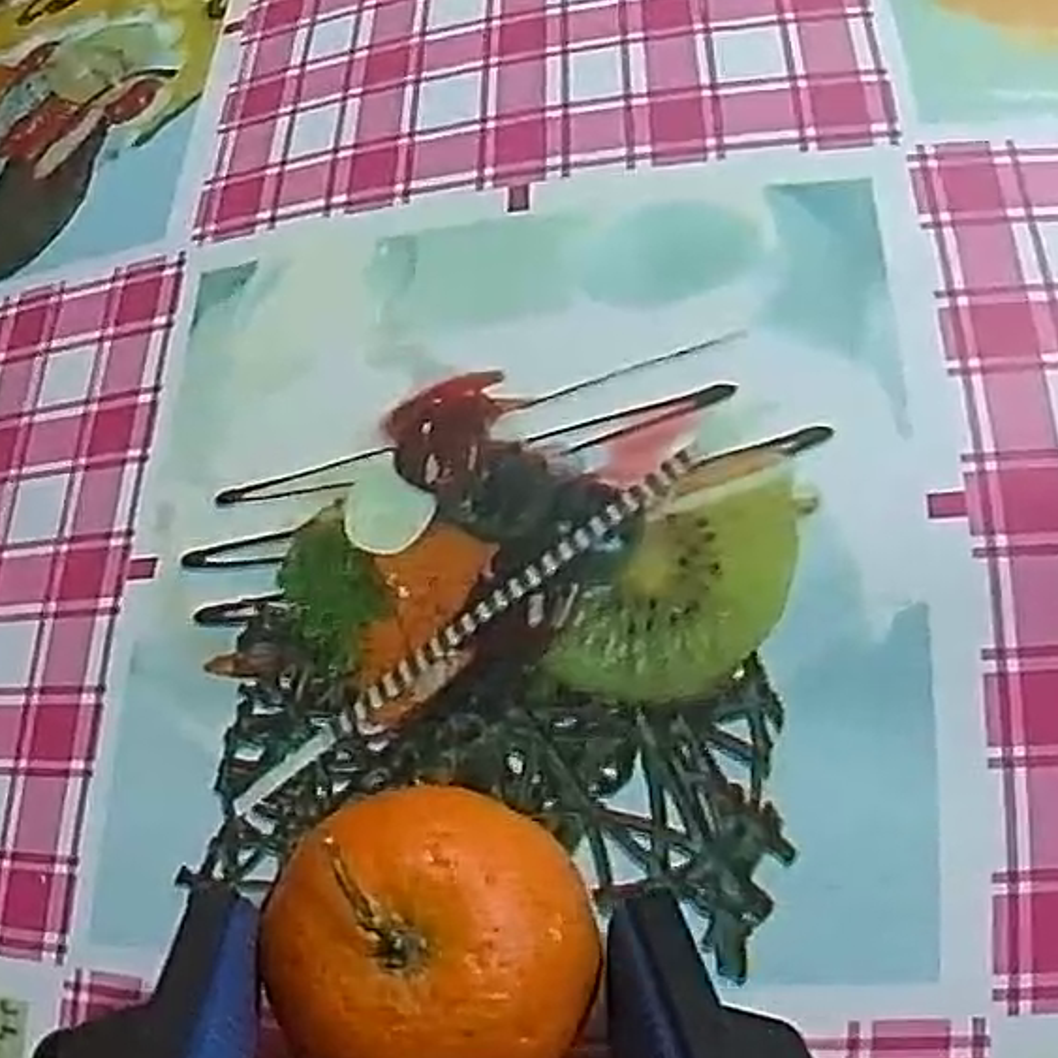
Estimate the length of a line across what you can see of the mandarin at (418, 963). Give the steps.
Real size ~ 3.5 cm
Edge pixels: (285, 1031), (582, 882)
Size in the image = sqrt((582 - 285)**2 + (1031 - 882)**2) = 332 px
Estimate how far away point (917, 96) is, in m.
0.156
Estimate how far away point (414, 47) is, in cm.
19.8
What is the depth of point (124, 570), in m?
0.178
